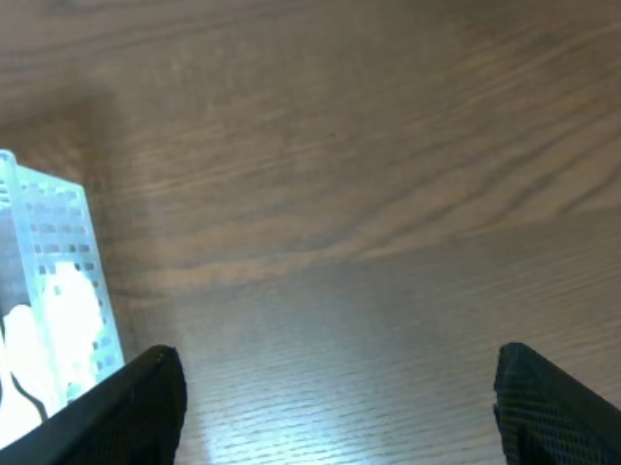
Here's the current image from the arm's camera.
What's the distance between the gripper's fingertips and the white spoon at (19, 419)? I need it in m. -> That's about 0.379 metres.
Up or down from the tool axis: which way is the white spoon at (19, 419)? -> Go down.
